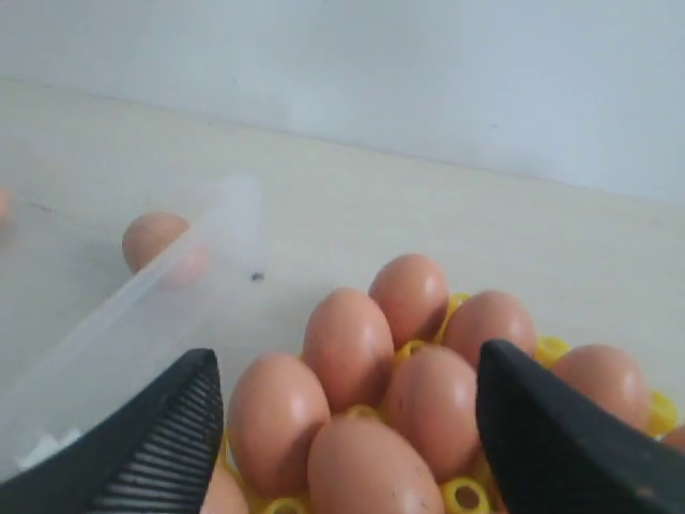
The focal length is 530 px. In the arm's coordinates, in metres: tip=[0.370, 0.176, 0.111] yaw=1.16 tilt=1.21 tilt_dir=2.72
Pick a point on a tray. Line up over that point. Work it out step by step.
Tray: at (551, 347)
Spot straight below the gripper: below the image
Offset right in the image ≈ 0.106 m
Offset up in the image ≈ 0.090 m
Image right, in the arm's axes = (cos(yaw), sin(yaw)) = (cos(1.16), sin(1.16)) = (0.399, 0.917)
Image up, in the arm's axes = (-sin(yaw), cos(yaw)) = (-0.917, 0.399)
Move = offset right × image right + offset up × image up = 0.106 × (0.399, 0.917) + 0.090 × (-0.917, 0.399) = (-0.040, 0.133) m
New position = tip + move = (0.370, 0.176) + (-0.040, 0.133) = (0.330, 0.309) m
Distance to move = √((-0.040)² + 0.133²) = 0.139 m
Already lined up (within 0.02 m)? 0.139 ≥ 0.02, so no
